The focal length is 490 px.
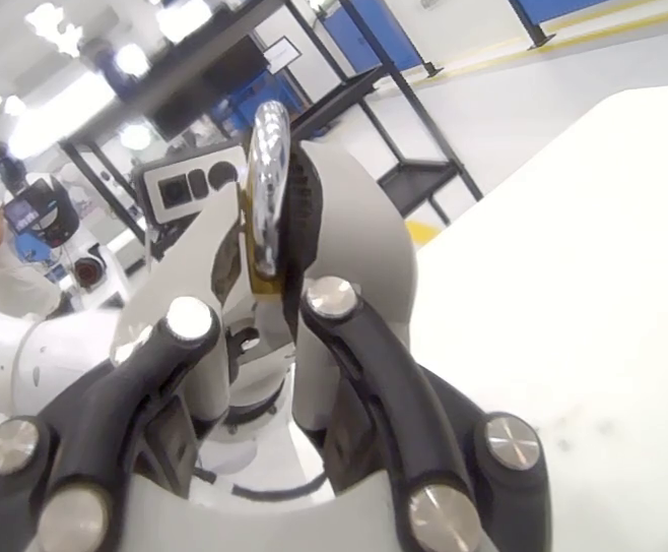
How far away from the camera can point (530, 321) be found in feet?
1.45

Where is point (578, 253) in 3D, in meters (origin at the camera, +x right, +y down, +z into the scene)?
(0.220, -0.021, 0.465)

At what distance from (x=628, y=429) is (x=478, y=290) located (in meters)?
0.21

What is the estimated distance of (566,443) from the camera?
34.3 centimetres

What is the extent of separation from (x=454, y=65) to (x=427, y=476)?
4.46 meters

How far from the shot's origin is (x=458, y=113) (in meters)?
3.30

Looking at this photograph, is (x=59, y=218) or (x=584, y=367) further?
(x=59, y=218)

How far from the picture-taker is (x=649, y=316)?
37.2 centimetres

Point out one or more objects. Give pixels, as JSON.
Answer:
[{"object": "silver shackle", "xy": [269, 163]}]

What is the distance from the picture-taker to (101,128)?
120.2cm

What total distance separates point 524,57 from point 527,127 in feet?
3.30

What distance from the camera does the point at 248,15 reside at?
120.4 centimetres

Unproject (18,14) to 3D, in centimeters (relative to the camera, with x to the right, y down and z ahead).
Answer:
(-373.5, -305.2, 496.4)

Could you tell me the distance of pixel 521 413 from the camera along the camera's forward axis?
38.2cm

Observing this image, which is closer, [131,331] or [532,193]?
[131,331]

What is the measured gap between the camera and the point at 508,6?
308.8 cm

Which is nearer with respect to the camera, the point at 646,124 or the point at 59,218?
the point at 646,124

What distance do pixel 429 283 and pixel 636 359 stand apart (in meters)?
0.25
